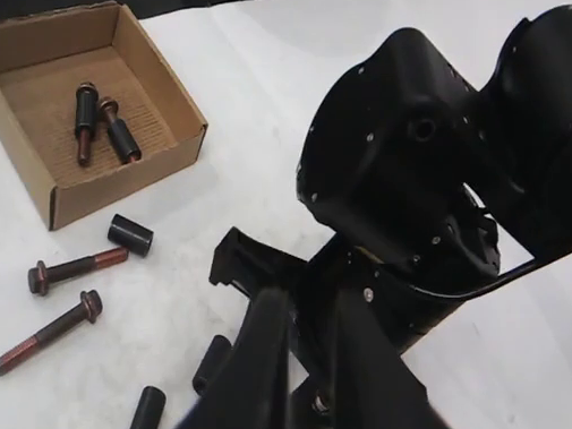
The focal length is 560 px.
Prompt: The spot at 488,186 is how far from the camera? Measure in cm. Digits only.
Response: 22.6

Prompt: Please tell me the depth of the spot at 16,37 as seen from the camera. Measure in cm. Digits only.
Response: 45.9

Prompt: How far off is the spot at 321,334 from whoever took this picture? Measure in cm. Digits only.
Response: 27.6

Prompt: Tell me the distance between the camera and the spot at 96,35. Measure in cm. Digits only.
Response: 51.3

